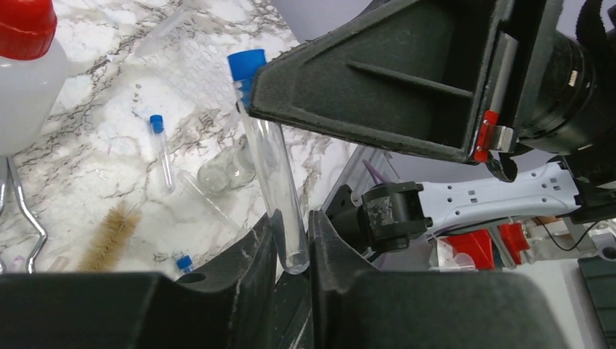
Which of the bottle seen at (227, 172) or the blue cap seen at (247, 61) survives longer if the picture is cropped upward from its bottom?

The blue cap

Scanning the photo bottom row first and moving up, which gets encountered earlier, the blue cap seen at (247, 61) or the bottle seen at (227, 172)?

The bottle

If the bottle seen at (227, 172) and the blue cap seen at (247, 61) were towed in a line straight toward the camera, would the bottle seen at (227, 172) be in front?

No

